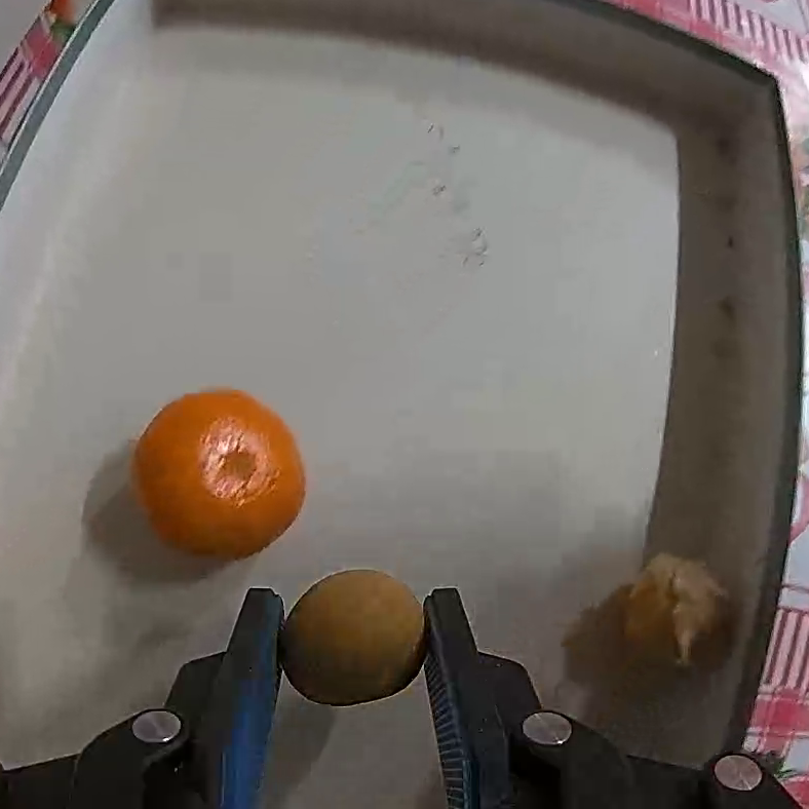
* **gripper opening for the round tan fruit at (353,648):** 2.5 cm
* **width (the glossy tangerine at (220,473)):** 3.6 cm
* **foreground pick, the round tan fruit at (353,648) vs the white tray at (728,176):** the round tan fruit
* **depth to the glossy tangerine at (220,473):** 12.7 cm
